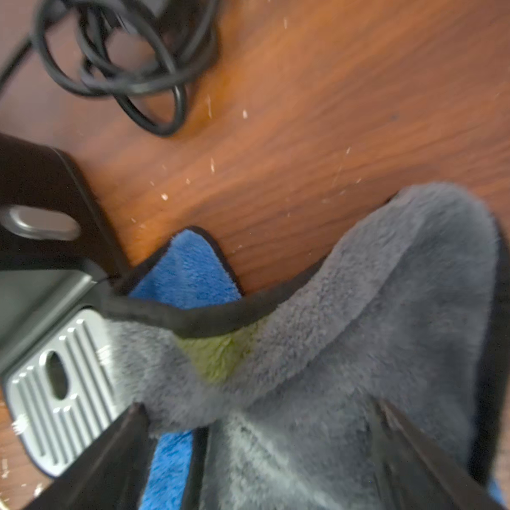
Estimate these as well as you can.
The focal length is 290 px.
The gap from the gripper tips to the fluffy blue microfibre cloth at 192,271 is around 6.7 centimeters.
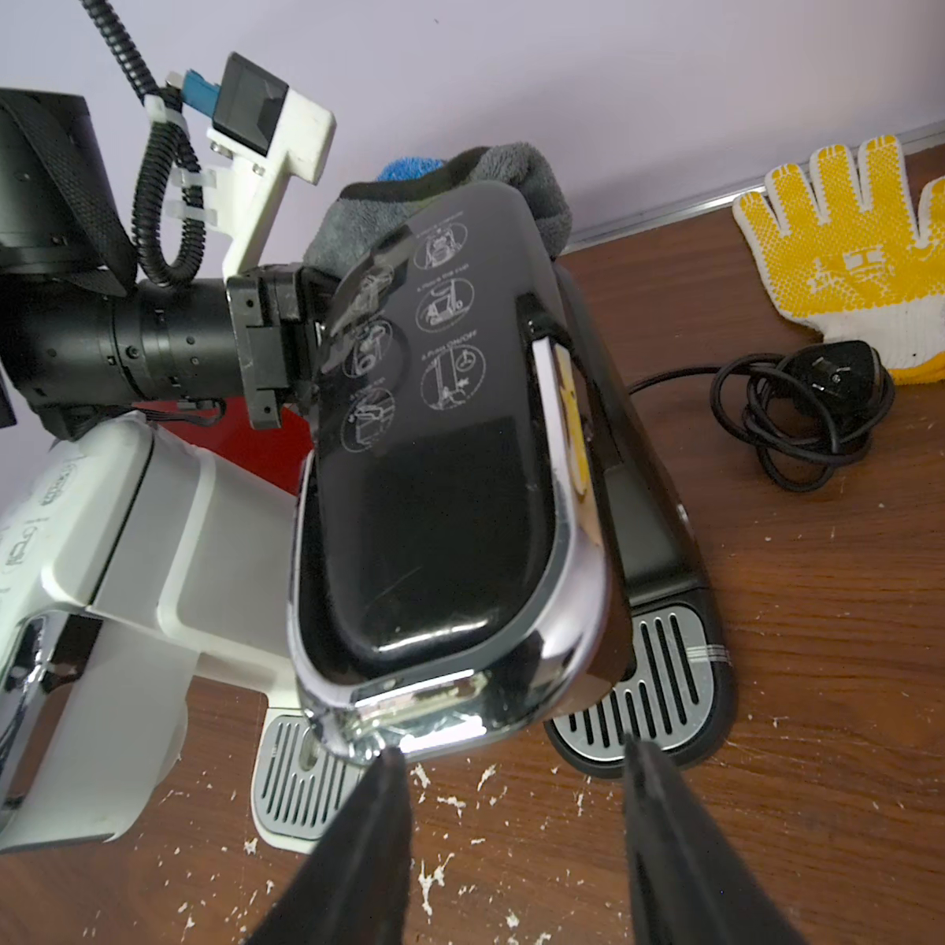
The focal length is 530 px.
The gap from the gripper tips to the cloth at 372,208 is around 23.4 centimeters.
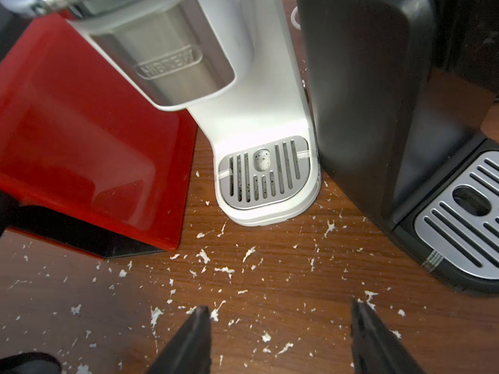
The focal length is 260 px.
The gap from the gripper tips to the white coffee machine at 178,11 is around 11.9 centimeters.
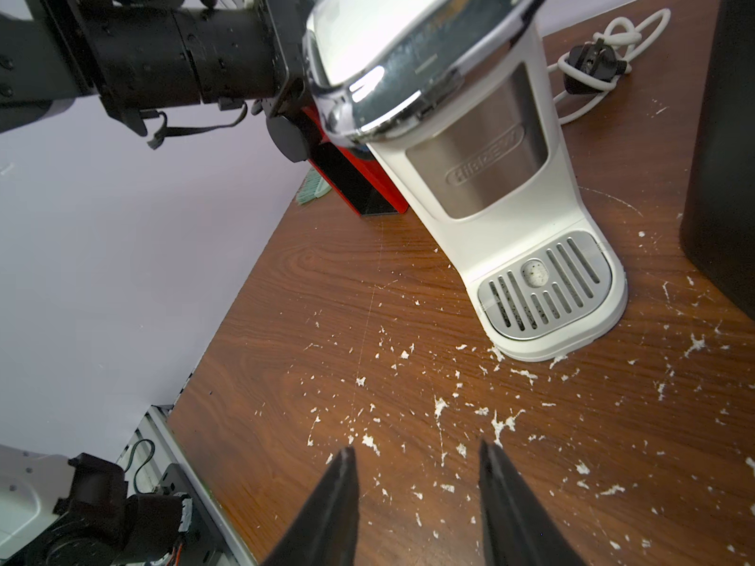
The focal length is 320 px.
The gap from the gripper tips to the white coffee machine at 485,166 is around 15.2 centimeters.
